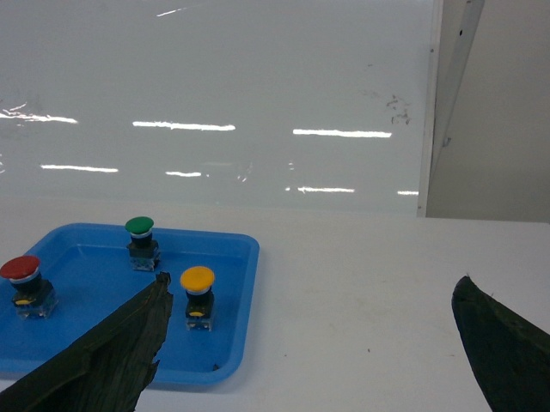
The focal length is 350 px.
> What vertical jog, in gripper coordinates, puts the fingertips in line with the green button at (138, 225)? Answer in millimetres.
180 millimetres down.
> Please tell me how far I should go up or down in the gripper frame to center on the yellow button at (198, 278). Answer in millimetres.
188 millimetres down.
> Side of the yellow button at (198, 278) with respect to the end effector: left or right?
Left.
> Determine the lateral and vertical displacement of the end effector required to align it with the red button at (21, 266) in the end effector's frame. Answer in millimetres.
307 millimetres left / 179 millimetres down.
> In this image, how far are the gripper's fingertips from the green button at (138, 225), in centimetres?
~42.6 centimetres.
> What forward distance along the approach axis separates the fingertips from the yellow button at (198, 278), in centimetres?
~22.5 centimetres.
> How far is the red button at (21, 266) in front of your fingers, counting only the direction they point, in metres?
~0.232 metres.
